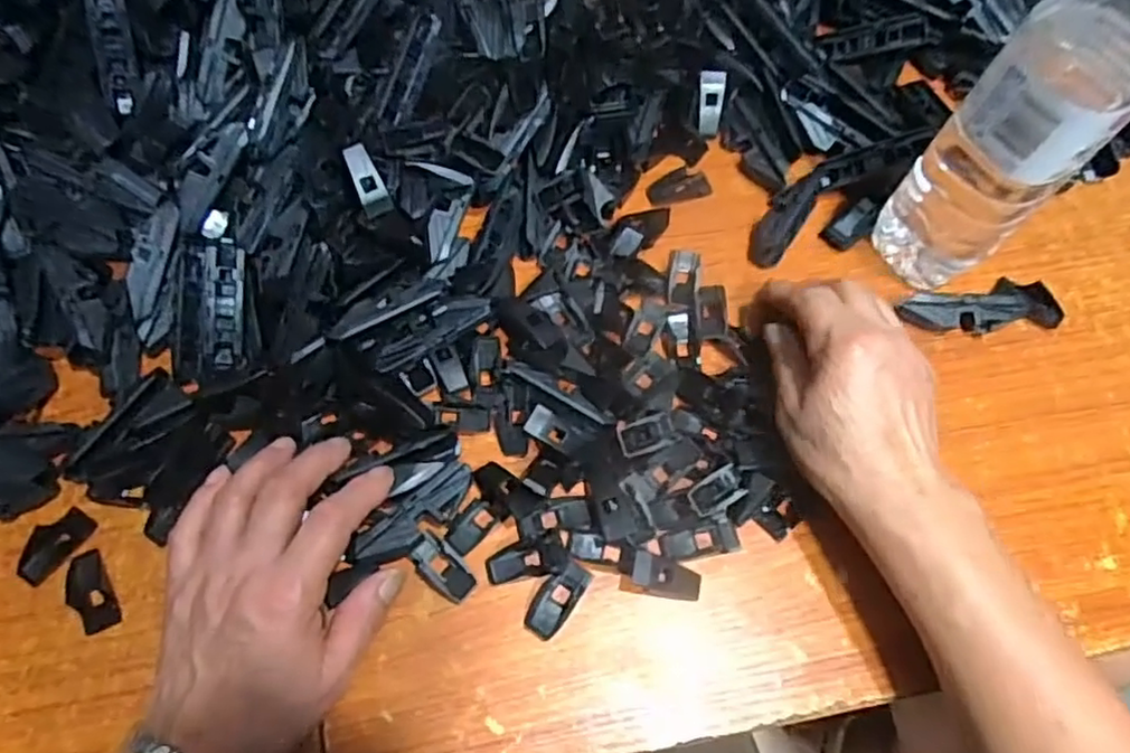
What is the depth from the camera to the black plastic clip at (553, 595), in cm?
37.5
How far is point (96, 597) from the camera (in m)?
0.372
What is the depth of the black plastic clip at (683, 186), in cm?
48.1
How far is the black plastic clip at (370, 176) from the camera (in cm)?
41.5
